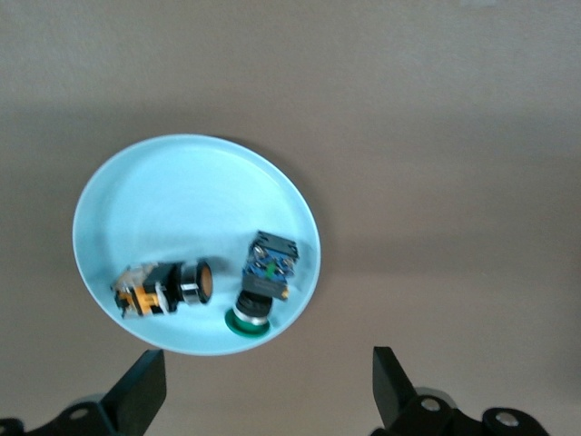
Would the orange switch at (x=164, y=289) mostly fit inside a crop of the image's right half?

No

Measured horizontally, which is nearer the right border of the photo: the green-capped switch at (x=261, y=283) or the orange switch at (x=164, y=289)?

The green-capped switch

